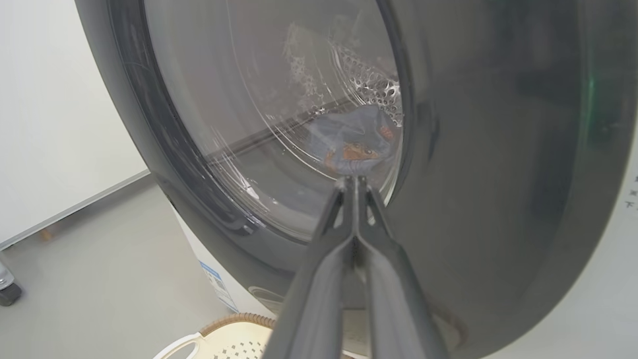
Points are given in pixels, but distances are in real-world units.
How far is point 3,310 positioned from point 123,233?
0.332m

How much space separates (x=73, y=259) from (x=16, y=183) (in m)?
0.260

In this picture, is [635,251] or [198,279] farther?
[198,279]

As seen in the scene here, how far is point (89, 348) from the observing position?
0.666 meters

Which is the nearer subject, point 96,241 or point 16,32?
point 16,32

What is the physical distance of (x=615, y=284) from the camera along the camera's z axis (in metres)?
0.178

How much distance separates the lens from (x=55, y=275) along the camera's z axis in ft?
2.992

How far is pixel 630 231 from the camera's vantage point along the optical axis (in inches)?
6.29

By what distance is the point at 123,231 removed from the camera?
1063mm

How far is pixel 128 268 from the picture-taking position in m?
0.886

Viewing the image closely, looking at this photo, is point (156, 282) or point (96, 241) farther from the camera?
point (96, 241)

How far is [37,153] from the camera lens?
0.926 metres

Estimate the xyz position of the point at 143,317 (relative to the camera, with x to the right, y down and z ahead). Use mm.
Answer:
(-384, 301, 718)

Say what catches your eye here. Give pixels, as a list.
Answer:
- clothes (351,143)

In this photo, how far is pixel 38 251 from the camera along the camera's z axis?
104.5 centimetres

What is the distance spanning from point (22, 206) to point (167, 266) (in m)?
0.482

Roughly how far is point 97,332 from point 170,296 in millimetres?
155

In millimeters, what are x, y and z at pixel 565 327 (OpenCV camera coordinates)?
(175, 106, 211)
